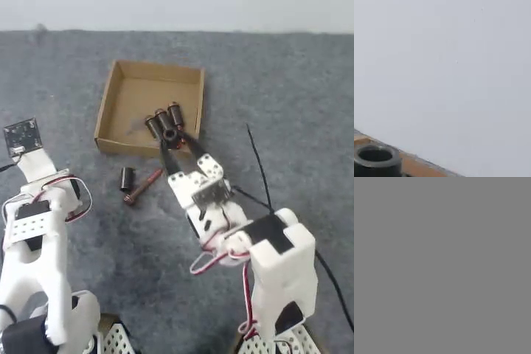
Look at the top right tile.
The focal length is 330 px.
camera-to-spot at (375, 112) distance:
421mm
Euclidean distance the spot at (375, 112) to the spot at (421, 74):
81mm
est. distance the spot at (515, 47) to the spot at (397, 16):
141mm
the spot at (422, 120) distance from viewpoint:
404mm
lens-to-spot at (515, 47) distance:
366mm
